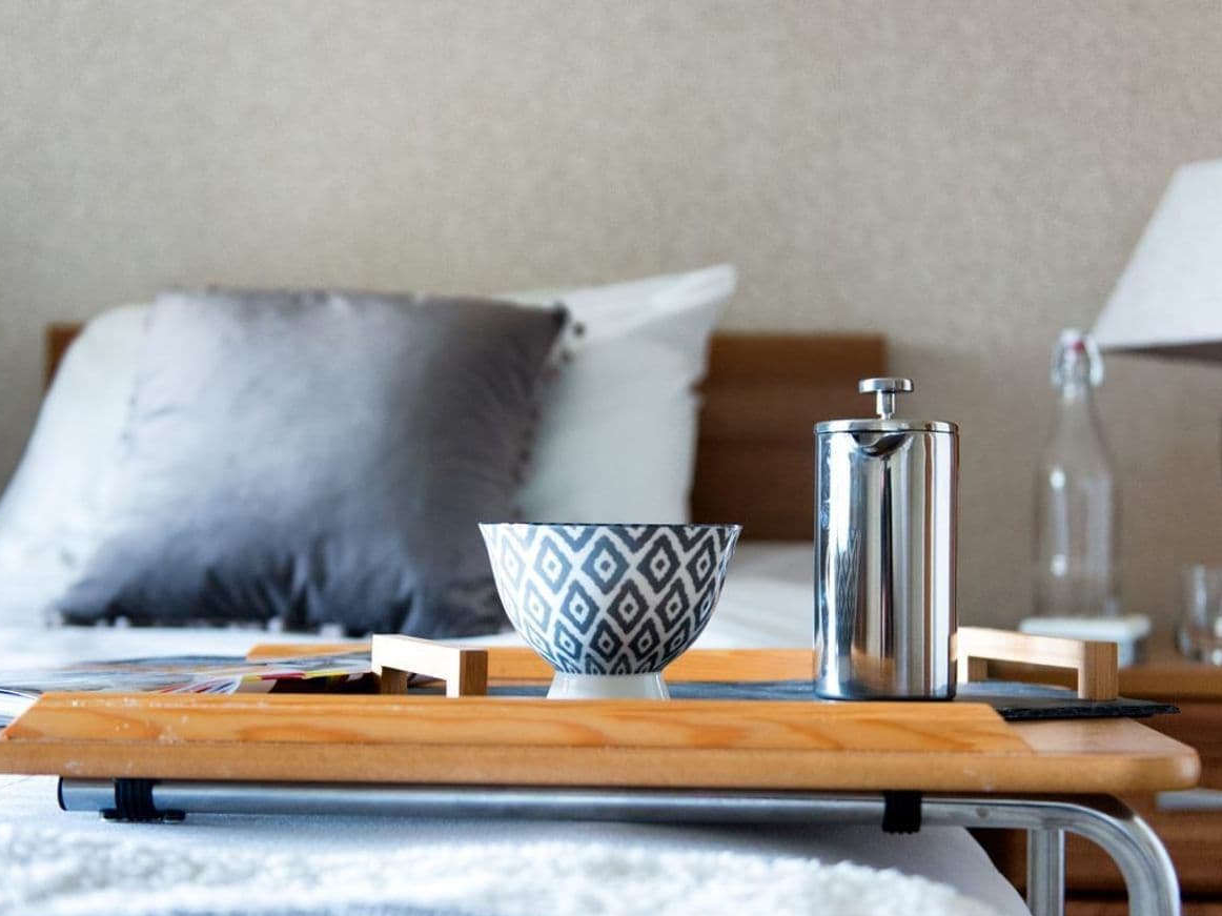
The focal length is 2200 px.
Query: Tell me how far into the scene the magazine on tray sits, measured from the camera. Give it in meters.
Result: about 1.36 metres
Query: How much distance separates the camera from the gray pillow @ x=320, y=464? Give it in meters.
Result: about 1.91 metres
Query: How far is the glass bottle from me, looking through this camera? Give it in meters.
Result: about 2.21 metres
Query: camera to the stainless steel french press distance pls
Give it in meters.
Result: about 1.34 metres
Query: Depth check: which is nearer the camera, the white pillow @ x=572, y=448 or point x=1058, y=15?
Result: the white pillow @ x=572, y=448
